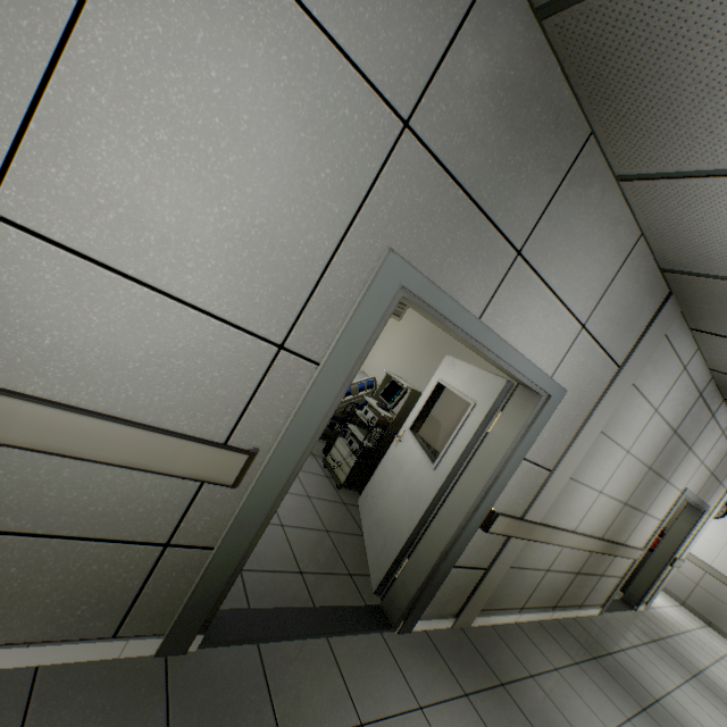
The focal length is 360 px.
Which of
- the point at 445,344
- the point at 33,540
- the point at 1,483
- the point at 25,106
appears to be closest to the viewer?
the point at 25,106

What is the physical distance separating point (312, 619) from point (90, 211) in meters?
2.55

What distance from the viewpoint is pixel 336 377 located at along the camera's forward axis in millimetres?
1643

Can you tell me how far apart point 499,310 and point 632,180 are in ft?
3.37

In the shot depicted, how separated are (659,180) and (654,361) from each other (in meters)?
1.88

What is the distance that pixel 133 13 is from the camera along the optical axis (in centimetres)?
96

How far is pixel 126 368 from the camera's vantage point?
1.26m

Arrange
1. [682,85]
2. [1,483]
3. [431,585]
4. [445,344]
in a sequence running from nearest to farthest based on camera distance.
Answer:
[1,483]
[682,85]
[431,585]
[445,344]

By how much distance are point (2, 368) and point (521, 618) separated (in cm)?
474

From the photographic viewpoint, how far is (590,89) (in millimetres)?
1647

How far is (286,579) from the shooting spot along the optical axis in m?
2.62

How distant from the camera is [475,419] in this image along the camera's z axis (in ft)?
9.49

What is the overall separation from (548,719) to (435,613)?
3.48 feet

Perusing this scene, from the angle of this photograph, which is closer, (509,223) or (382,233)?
(382,233)

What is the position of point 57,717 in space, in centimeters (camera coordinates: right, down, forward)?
(-115, 133, 137)

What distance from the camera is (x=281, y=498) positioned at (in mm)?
1769

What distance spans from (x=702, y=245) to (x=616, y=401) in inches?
53.1

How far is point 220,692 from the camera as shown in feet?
5.71

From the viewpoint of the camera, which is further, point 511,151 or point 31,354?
point 511,151

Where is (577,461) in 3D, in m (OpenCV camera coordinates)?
(1.84, 0.84, 3.12)

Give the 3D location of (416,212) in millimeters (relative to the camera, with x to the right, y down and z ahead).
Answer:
(228, -650, 1570)

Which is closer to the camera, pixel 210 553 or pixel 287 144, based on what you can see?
pixel 287 144

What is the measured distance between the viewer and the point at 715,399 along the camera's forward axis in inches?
170
